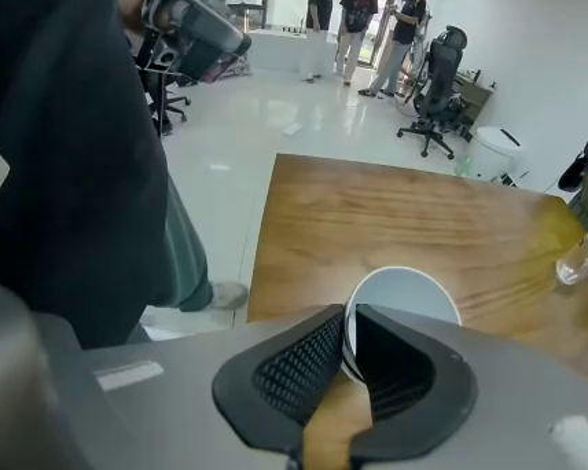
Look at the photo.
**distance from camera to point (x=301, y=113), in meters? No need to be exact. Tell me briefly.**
Somewhere near 2.0 m.

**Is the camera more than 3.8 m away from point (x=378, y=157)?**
no

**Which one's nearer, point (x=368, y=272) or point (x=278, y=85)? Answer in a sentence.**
The nearer one is point (x=368, y=272).

